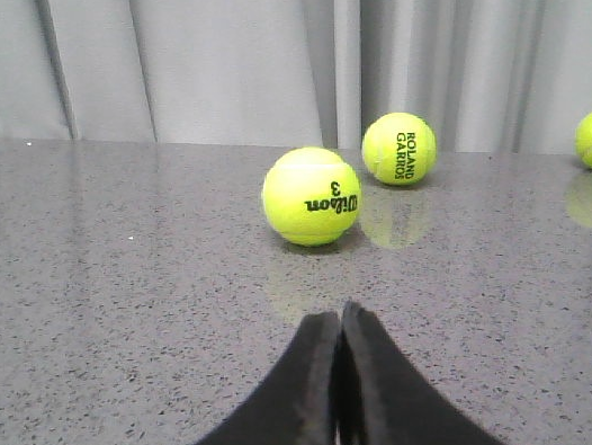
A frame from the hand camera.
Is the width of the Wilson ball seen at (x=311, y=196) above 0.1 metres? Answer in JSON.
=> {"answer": false}
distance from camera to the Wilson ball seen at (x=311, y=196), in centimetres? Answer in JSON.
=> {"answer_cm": 35.0}
